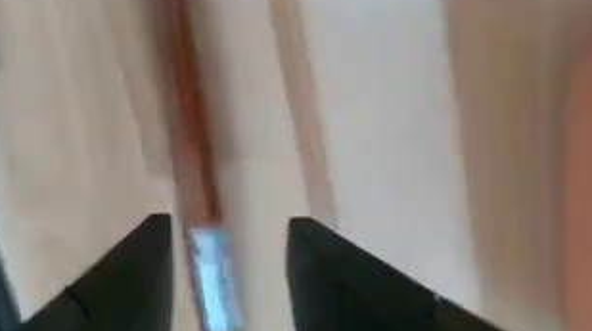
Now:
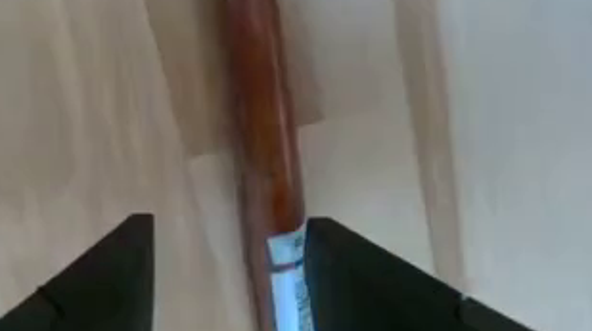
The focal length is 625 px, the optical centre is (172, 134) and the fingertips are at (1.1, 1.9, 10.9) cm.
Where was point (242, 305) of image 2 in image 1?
[187, 277]
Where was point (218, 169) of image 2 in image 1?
[168, 179]
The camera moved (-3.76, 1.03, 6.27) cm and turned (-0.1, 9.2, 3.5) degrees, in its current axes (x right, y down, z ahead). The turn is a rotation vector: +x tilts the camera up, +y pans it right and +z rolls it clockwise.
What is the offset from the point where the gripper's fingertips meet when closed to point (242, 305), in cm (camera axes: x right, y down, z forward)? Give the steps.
Match in image 1: (187, 277)
Lens distortion: small
With the camera's turn undone = (187, 277) rotated by (0.1, -9.2, -3.5) degrees = (95, 279)
Disparity in x = 95 - 242 = -147 px
Pixels from centre = 95 - 172 = -77 px
Depth = (focal length · move right - pixels from centre · move ahead) / disparity = (625 · (-3.76) - (-77) · 6.27) / (-147) = (-2350 - (-482.79)) / (-147) = -1867.21 / (-147) = 12.7 cm
Right of the camera = (x - centre x) · depth / focal length = (242 - 172) · 12.7 / 625 = 1.4 cm
Down from the camera = (y - centre y) · depth / focal length = (305 - 134) · 12.7 / 625 = 3.5 cm
From the fingertips = (right, down, depth) - fingertips = (1.4, 3.5, 12.7) - (1.1, 1.9, 10.9) = (0.3, 1.6, 1.8) cm
Between the fingers? no
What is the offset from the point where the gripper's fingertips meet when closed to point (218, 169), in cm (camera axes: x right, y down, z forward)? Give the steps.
Match in image 1: (168, 179)
Lens distortion: small
With the camera's turn undone = (168, 179) rotated by (0.1, -9.2, -3.5) degrees = (70, 182)
Disparity in x = 70 - 218 = -148 px
Pixels from centre = 70 - 172 = -102 px
Depth = (focal length · move right - pixels from centre · move ahead) / disparity = (625 · (-3.76) - (-102) · 6.27) / (-148) = (-2350 - (-639.54)) / (-148) = -1710.46 / (-148) = 11.6 cm
Right of the camera = (x - centre x) · depth / focal length = (218 - 172) · 11.6 / 625 = 0.9 cm
Down from the camera = (y - centre y) · depth / focal length = (169 - 134) · 11.6 / 625 = 0.6 cm
From the fingertips = (right, down, depth) - fingertips = (0.9, 0.6, 11.6) - (1.1, 1.9, 10.9) = (-0.2, -1.3, 0.7) cm
Between the fingers? maybe
